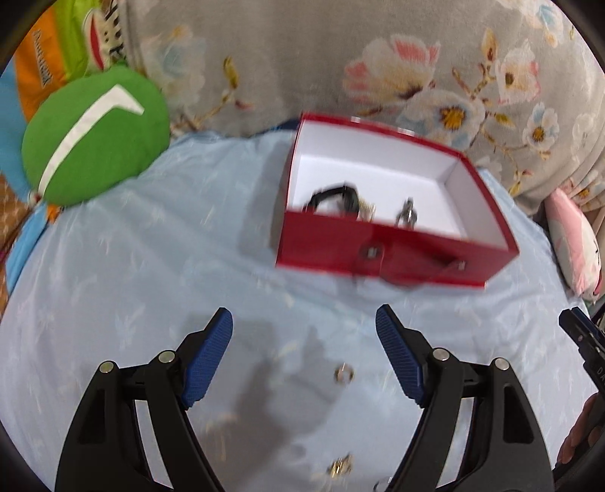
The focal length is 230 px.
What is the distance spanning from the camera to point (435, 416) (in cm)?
4.3

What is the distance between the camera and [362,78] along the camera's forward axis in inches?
13.69

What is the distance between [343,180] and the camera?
0.379m

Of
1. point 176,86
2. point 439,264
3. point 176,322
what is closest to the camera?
point 176,322

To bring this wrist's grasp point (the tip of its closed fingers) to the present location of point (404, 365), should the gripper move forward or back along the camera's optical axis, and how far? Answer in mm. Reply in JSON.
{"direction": "back", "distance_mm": 54}

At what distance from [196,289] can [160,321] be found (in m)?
0.054

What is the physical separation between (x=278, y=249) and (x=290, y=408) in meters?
0.181

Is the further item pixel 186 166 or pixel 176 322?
pixel 186 166

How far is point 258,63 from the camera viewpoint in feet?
1.081

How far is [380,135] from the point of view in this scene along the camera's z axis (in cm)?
36.3

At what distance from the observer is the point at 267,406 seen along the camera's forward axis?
6.35 inches

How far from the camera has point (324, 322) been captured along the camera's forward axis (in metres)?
0.225

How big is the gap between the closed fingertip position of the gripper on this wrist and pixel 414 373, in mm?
76

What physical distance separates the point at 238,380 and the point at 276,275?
0.396 feet

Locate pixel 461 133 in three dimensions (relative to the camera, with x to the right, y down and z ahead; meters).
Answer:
(0.378, -0.265, 0.410)

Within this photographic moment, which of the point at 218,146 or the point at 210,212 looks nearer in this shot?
the point at 210,212

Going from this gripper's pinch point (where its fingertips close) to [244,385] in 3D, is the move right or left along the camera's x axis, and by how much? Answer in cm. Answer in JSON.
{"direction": "left", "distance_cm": 5.0}

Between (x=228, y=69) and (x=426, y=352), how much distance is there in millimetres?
496

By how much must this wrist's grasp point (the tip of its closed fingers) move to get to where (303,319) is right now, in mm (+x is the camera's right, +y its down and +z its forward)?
(1, 39, 94)

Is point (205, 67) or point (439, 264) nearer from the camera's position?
point (439, 264)

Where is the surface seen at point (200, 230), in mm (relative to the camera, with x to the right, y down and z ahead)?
(-133, -20, 286)

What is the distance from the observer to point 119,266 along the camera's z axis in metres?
0.226

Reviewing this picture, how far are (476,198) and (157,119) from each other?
649 millimetres

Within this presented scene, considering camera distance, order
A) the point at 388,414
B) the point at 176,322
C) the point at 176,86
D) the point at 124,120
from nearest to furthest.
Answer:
the point at 388,414 → the point at 176,322 → the point at 124,120 → the point at 176,86

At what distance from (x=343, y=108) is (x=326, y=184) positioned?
0.636 feet

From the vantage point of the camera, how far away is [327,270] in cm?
27.1

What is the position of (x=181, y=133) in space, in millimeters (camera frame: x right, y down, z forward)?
(-286, -266, 451)
